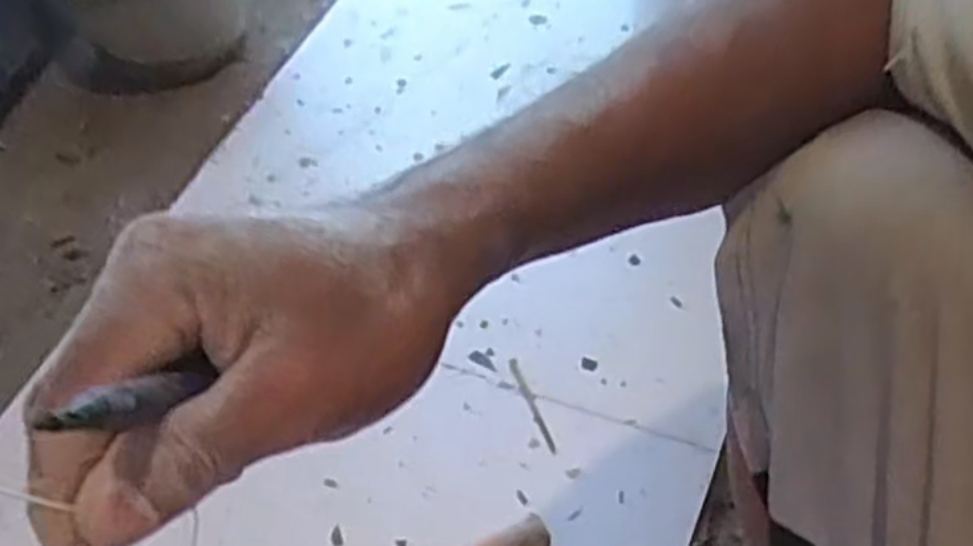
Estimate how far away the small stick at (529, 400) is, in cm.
82.4
